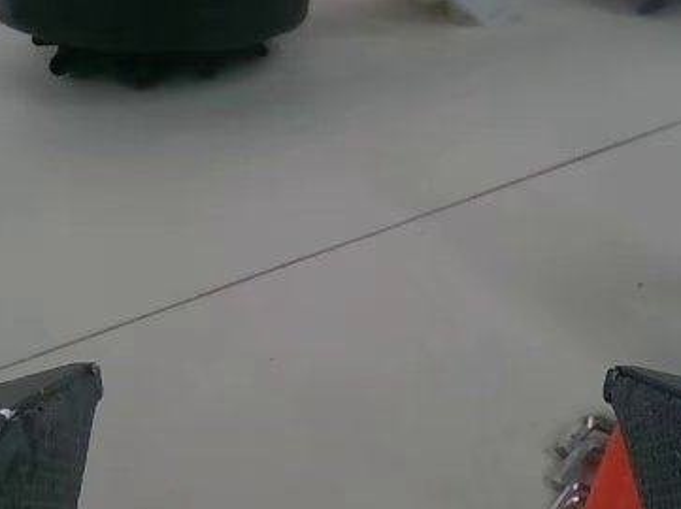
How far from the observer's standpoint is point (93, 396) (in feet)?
0.314

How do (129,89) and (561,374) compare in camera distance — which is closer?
(561,374)

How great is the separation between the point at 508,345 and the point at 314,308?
0.070m

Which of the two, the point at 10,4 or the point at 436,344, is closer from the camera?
the point at 436,344

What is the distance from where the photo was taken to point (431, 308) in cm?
27.6

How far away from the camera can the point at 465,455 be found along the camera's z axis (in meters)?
0.215

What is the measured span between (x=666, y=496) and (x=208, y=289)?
0.214 metres

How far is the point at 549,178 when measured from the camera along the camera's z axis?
1.201ft

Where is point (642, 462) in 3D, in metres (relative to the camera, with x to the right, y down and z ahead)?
(0.038, 0.027, 0.094)

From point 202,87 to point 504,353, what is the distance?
0.292 meters

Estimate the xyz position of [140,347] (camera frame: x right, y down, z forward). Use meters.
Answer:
(-0.069, 0.032, 0.251)

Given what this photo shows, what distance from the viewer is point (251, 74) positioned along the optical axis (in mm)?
491

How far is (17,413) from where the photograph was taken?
2.82 inches

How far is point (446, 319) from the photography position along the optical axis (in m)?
0.270

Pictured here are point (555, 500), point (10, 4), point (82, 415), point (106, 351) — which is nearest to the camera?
point (82, 415)

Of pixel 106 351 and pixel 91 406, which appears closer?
pixel 91 406

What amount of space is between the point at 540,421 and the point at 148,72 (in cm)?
36.5

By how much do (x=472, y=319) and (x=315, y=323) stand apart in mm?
56

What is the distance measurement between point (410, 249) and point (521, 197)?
0.071 meters

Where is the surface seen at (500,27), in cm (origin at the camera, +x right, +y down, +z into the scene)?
(11.5, -16.4, 56.8)

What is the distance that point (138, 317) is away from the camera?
266mm

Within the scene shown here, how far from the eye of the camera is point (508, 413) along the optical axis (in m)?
0.231

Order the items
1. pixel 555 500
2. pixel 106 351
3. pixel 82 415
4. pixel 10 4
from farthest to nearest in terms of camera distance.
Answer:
pixel 10 4 > pixel 106 351 > pixel 555 500 > pixel 82 415
